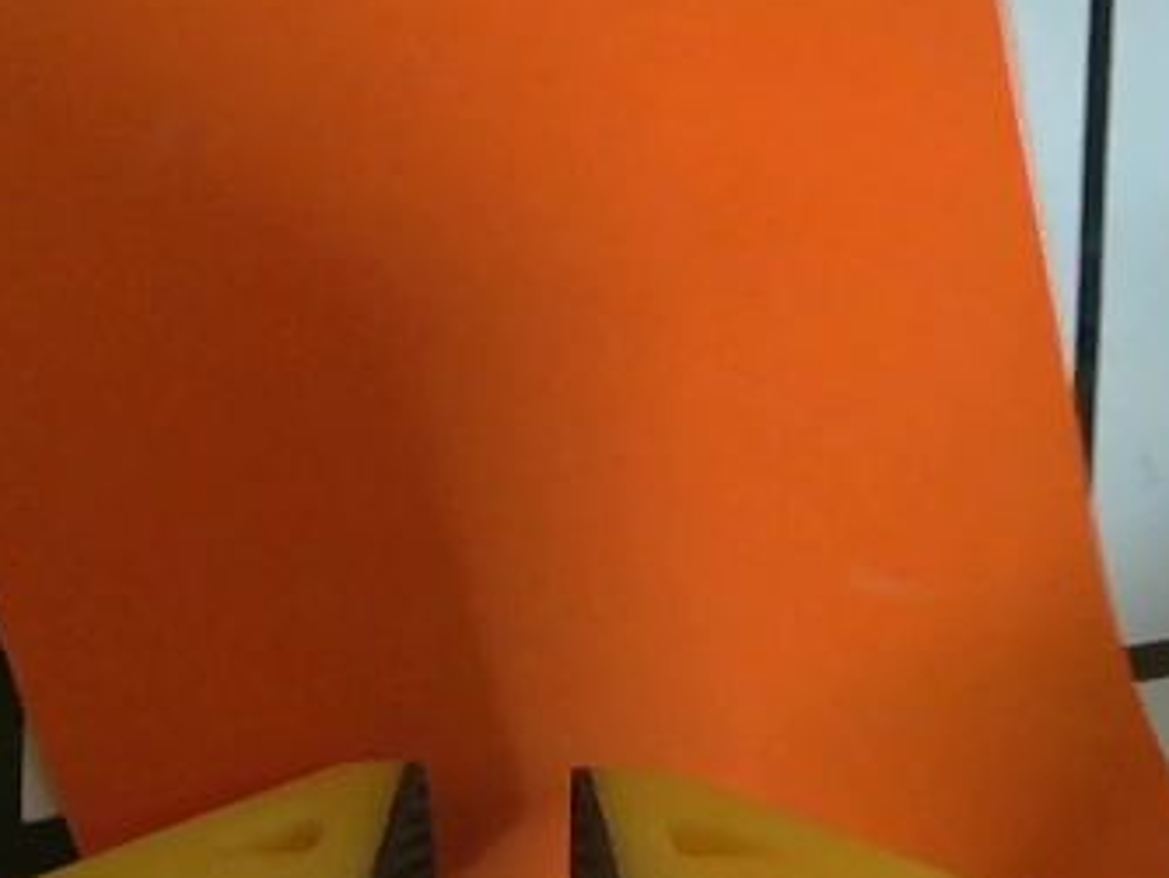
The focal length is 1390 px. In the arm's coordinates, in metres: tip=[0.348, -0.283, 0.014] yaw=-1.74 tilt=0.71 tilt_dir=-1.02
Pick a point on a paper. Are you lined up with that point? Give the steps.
Paper: at (453, 243)
Spot straight below the gripper: (470, 808)
Gap right in the picture: about -0.003 m
Gap up in the picture: about 0.040 m
Picture right, in the arm's axes = (cos(yaw), sin(yaw)) = (cos(-1.74), sin(-1.74)) = (-0.168, -0.986)
Picture up, in the arm's axes = (-sin(yaw), cos(yaw)) = (0.986, -0.168)
Move = gap right * picture right + gap up * picture up = -0.003 * (-0.168, -0.986) + 0.040 * (0.986, -0.168) = (0.040, -0.004) m
Goal = tip + move = (0.348, -0.283) + (0.040, -0.004) = (0.388, -0.287) m
Length of the move = sqrt(0.040^2 + (-0.004)^2) = 0.040 m
Lined up (within 0.02 m)? 0.040 >= 0.02, so no
